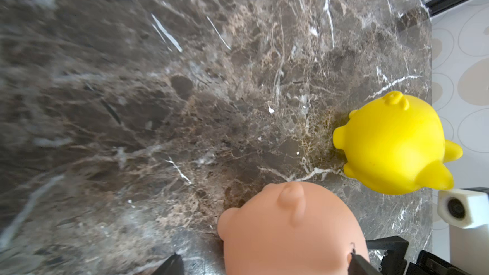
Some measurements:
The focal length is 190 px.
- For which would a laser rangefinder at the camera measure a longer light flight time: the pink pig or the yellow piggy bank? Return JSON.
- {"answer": "the yellow piggy bank"}
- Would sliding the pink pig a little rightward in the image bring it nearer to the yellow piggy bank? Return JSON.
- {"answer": "yes"}
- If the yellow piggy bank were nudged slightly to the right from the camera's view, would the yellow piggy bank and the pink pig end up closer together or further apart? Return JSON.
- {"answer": "further apart"}
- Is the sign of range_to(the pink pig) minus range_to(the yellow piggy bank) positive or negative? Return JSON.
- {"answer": "negative"}
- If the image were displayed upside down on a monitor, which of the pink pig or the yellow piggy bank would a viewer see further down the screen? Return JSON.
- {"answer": "the yellow piggy bank"}
